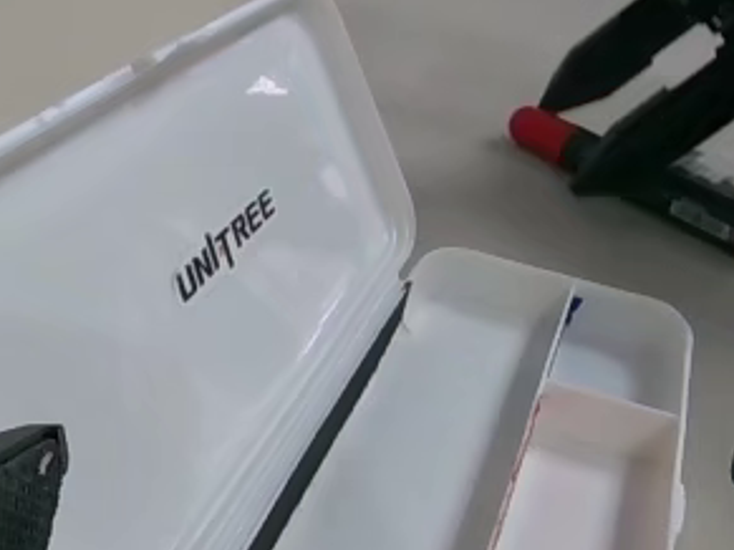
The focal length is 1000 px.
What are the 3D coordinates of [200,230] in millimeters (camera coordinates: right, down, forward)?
(-36, -9, 214)

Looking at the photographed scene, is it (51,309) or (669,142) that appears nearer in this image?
(51,309)

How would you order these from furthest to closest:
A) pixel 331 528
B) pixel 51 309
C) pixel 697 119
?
pixel 697 119
pixel 331 528
pixel 51 309

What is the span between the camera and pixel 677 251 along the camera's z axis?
366 mm

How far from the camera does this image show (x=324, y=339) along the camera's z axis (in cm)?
25.2

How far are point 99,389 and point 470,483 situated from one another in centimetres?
10.0

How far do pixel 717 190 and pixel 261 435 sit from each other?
225 millimetres

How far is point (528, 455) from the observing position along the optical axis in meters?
0.248

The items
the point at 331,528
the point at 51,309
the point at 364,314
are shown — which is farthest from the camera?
the point at 364,314

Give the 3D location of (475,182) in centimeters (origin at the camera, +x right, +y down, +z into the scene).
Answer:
(4.1, -3.4, 39.0)

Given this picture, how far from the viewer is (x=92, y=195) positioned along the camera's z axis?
18.5cm

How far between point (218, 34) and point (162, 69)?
2.5cm

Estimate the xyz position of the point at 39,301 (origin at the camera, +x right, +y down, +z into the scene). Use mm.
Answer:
(-55, 5, 166)

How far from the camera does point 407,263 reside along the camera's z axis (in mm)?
329

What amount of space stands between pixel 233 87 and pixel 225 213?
0.109ft

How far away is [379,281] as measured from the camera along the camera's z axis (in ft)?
0.938

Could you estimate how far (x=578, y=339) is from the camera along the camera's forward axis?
0.300 metres

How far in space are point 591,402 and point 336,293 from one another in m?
0.071

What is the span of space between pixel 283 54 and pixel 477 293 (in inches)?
3.80

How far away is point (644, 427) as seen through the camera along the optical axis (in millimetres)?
252

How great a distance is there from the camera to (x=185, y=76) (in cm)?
22.0

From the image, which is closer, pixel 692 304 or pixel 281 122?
pixel 281 122

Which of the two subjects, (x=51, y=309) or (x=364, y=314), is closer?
(x=51, y=309)
